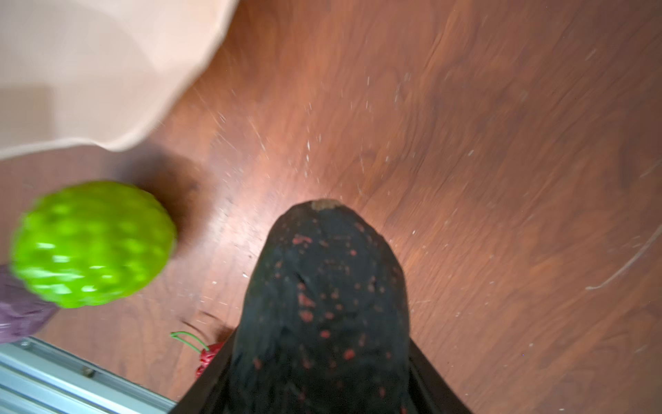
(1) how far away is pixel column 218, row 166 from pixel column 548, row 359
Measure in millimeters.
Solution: 305mm
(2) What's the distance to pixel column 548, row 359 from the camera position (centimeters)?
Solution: 19.3cm
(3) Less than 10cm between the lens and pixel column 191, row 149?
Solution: No
